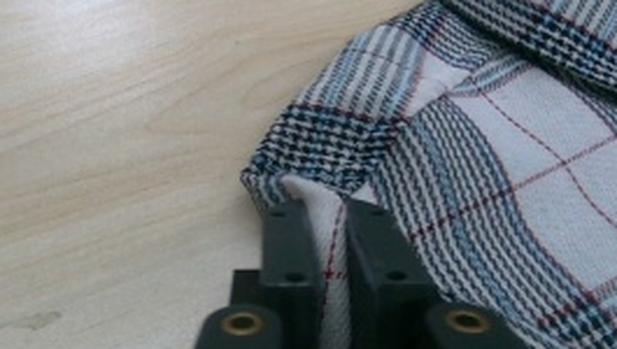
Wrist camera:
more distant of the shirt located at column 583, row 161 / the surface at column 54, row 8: the surface at column 54, row 8
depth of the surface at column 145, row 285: 10.8 cm
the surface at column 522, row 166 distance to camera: 11.6 cm
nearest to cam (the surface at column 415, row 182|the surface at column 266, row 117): the surface at column 415, row 182
